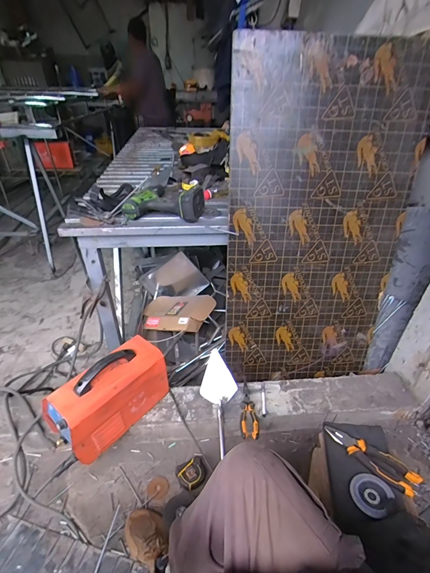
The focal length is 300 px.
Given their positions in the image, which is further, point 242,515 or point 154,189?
point 154,189

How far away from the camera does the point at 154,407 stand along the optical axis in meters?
0.966

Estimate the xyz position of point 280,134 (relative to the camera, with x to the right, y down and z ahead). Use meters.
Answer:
(0.179, -0.405, 0.868)

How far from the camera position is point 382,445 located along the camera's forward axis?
637mm

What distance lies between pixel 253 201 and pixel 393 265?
54.2 cm

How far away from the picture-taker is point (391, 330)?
1.151 m

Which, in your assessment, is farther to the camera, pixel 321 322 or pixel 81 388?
pixel 321 322

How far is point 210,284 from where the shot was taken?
174.3 centimetres

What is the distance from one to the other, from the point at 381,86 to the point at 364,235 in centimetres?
38.7

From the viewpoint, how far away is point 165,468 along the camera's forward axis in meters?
0.887

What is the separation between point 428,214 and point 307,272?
0.418 m

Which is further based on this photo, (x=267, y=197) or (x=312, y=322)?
(x=312, y=322)

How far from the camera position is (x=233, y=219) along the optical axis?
0.945 meters

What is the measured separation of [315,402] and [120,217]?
2.880 ft

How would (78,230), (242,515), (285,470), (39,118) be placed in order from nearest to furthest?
(242,515), (285,470), (78,230), (39,118)

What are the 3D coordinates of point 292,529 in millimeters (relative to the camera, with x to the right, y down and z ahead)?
(109, 344, 393)

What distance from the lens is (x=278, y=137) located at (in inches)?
34.25

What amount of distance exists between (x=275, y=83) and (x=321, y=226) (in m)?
0.398

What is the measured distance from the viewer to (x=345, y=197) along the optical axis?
0.936 metres

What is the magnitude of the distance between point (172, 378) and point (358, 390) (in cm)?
74.3

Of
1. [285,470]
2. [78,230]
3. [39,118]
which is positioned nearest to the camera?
[285,470]

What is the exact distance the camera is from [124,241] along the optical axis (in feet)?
3.221

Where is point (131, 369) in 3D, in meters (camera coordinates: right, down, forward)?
(-0.239, 0.242, 0.846)
